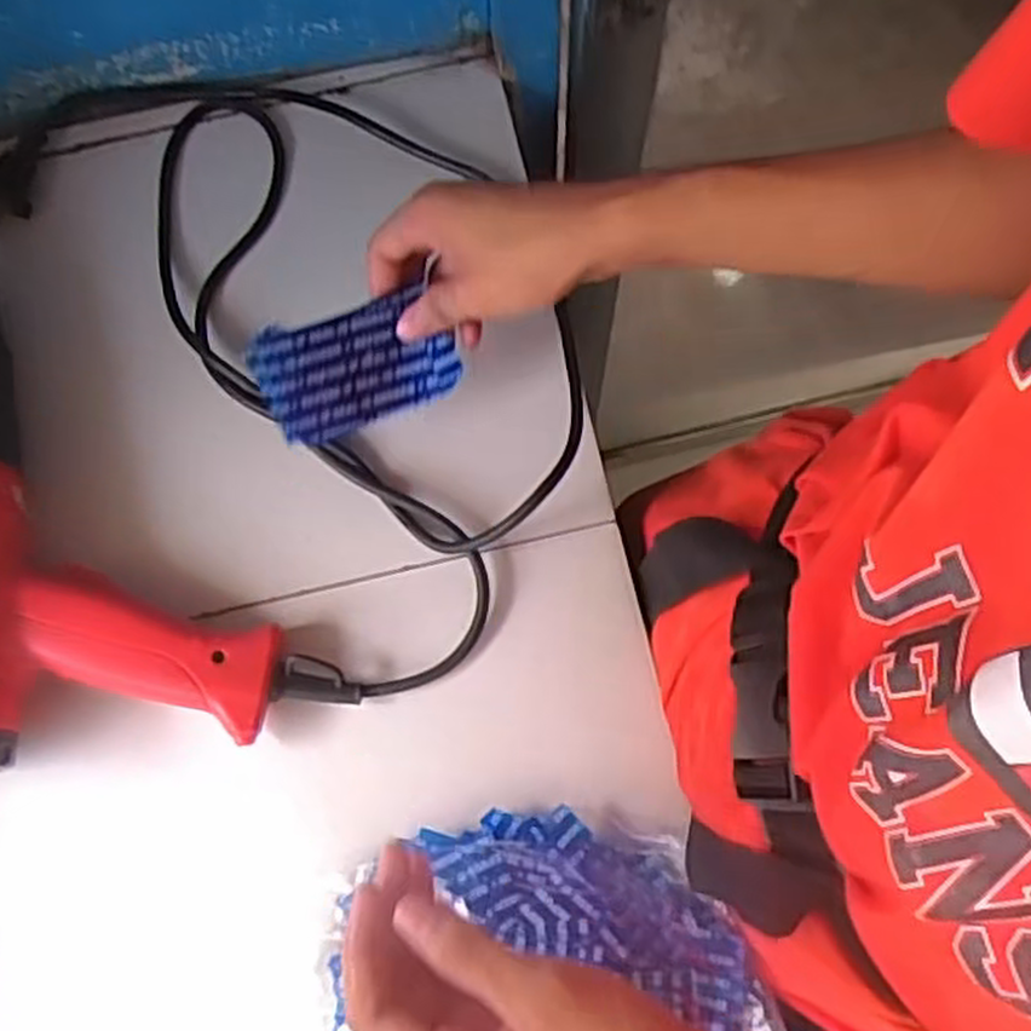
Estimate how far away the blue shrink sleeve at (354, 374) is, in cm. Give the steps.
Edge pixels: (266, 406), (455, 334)
True size ~ 10.0 cm
Apparent size = sqrt((455 - 266)**2 + (406 - 334)**2) = 202 px
Focal length ~ 960 px
Distance = focal length * true size / apparent size = 960 * 10.0 / 202 = 47.5 cm
